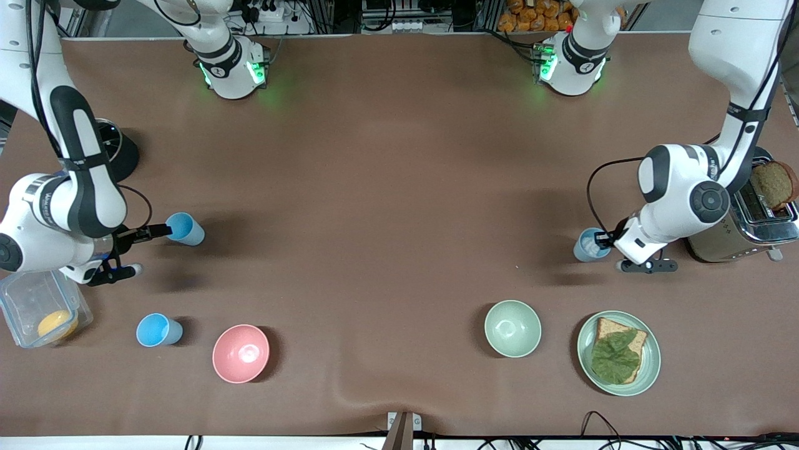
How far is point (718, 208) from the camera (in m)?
0.672
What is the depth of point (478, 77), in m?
1.289
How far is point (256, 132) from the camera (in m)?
1.238
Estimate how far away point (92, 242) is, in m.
0.810
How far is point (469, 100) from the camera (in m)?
1.257
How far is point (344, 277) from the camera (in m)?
1.081
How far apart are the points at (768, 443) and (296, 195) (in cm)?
127.1
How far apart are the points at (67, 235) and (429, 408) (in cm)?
81.3
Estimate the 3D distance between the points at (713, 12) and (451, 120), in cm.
69.1
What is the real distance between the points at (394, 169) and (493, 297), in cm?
44.9
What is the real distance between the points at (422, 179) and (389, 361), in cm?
49.9
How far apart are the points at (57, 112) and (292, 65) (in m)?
0.772
